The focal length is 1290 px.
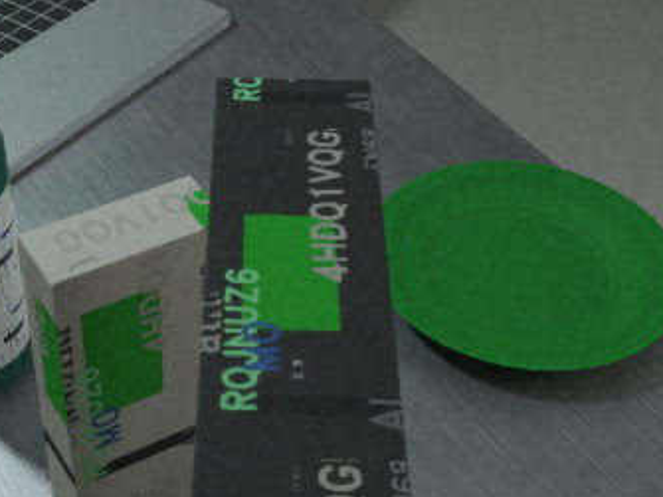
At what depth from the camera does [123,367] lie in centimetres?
57.3

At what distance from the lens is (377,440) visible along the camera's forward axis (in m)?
0.331

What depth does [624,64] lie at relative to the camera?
217.2 cm

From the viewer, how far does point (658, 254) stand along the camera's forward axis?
0.818 metres

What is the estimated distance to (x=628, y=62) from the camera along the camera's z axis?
2.177 m

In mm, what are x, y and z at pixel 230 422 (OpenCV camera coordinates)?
(-26, 45, 332)

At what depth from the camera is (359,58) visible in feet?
3.267

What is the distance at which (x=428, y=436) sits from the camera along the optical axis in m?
0.714

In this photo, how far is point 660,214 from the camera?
6.166ft

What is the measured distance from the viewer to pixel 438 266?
0.815m
